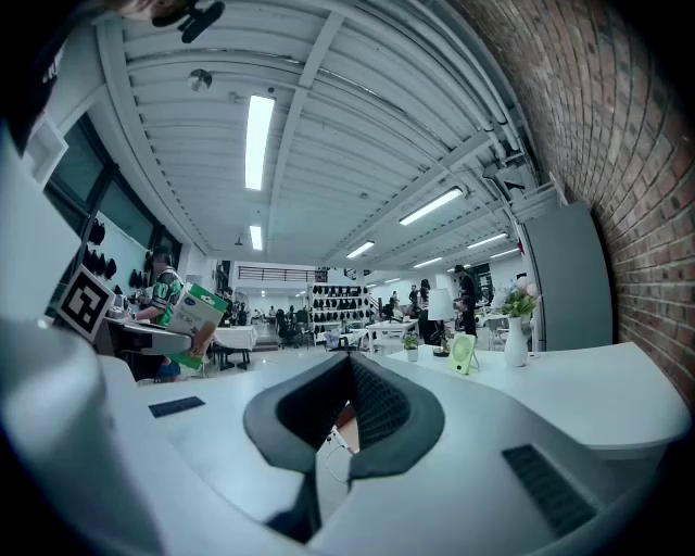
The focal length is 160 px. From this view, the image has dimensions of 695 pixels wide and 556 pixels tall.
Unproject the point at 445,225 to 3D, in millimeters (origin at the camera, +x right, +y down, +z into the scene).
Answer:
(2352, -1192, 3639)

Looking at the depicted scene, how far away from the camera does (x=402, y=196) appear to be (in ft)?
8.25

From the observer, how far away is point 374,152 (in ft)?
5.80

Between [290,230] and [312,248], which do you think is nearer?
[290,230]

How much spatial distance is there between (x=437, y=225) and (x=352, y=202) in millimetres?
2275

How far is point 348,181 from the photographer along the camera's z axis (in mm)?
2285

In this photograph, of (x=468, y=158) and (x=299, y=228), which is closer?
(x=468, y=158)

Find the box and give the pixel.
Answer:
(191, 318)

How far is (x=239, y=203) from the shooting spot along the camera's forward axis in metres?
2.45

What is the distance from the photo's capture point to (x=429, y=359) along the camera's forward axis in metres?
0.76

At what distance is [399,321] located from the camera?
2318mm

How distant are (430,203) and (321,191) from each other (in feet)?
5.59

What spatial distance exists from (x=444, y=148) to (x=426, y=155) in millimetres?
261

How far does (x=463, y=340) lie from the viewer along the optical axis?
602mm

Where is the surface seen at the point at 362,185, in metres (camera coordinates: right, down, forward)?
(0.187, -1.369, 2.362)

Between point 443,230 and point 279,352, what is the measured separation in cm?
504.7

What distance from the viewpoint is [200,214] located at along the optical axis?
2.49 meters
